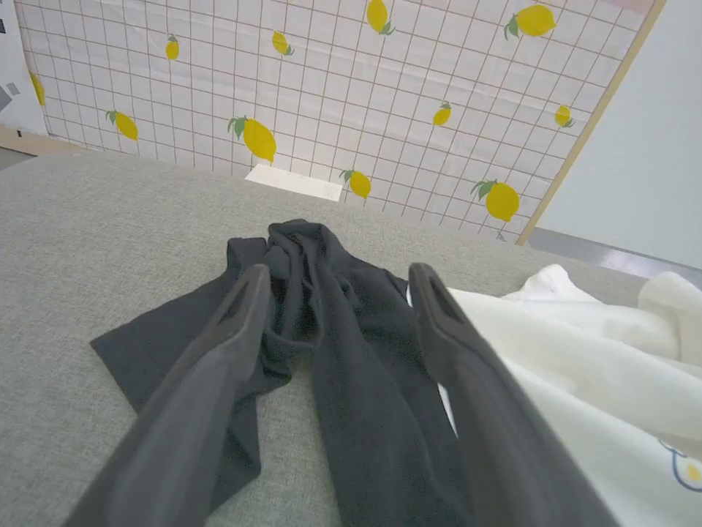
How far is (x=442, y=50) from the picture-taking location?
70.4cm

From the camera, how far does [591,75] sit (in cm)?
70.6

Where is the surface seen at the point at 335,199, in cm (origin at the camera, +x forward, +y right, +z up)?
(84.0, -3.9, 15.1)

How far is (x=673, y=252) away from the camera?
112.7 cm

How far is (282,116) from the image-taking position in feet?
2.655

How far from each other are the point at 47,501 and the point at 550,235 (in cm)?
125.5

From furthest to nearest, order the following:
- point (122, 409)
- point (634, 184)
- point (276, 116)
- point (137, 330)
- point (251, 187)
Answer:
point (634, 184) → point (276, 116) → point (251, 187) → point (137, 330) → point (122, 409)

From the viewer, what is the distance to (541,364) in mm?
228

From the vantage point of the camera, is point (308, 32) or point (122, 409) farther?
point (308, 32)

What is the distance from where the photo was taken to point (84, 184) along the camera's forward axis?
0.306 metres

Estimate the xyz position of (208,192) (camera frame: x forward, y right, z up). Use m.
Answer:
(0.332, -0.137, 0.068)

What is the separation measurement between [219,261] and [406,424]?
166mm

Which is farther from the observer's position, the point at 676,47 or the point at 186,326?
the point at 676,47

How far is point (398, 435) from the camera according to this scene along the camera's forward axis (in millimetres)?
170

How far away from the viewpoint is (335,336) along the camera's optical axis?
20.4 centimetres

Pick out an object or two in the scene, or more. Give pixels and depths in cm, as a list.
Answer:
- bunched black sleeve (326, 307): 21.5 cm
- lemon-print panel (369, 88): 75.9 cm

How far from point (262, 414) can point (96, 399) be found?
3.14 inches

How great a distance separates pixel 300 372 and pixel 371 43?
714mm
